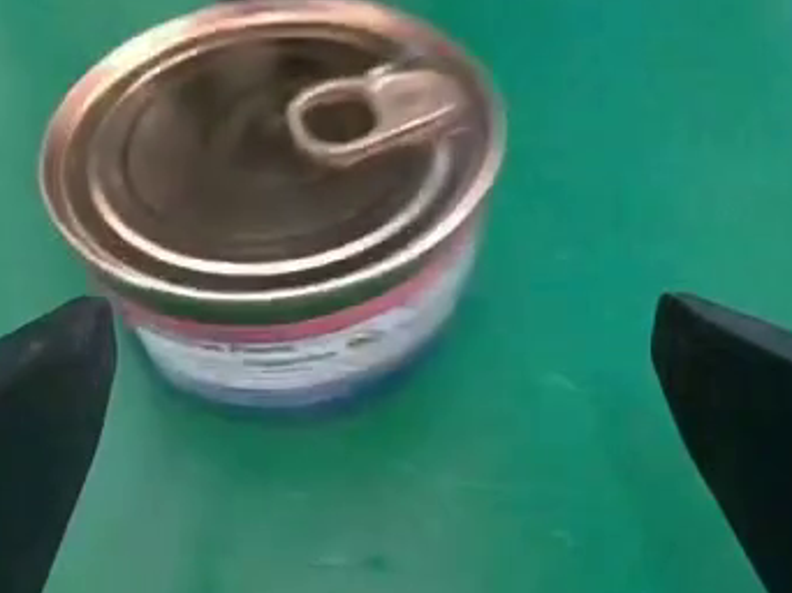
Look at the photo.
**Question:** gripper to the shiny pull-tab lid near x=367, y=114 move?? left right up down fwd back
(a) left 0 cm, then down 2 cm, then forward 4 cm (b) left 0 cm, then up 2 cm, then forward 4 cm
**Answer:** b

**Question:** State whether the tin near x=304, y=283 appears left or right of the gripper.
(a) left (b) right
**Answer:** a

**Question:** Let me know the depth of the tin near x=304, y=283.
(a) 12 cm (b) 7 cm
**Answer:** a

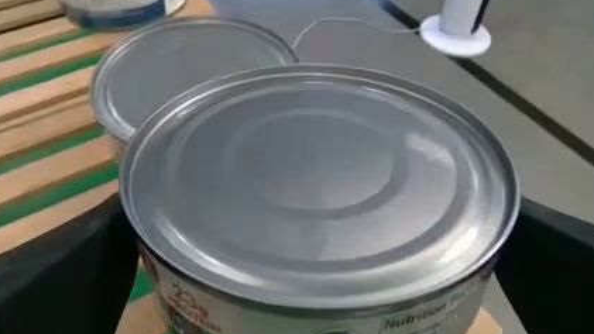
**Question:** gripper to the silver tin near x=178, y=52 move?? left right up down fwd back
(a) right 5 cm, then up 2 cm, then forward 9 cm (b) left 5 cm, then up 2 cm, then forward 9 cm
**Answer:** b

